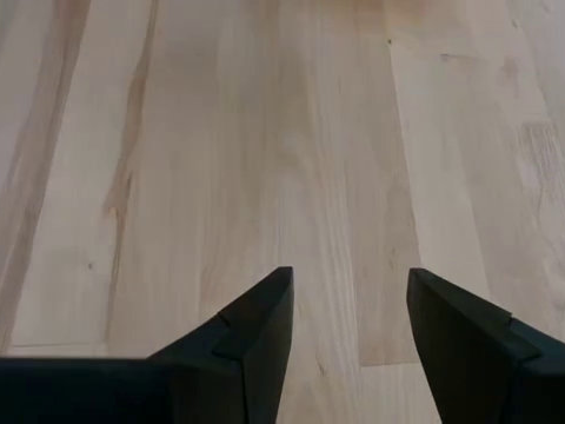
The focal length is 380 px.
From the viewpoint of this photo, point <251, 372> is 2.4 in away.
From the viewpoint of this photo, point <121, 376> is 1.4 in away.
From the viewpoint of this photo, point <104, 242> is 9.2 in away.
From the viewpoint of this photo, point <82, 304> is 8.6 in away.
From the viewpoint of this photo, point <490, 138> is 11.5 in away.
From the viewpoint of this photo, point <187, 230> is 9.5 in away.
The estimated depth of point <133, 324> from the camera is 8.6 in.
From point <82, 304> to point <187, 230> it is 2.7 in.
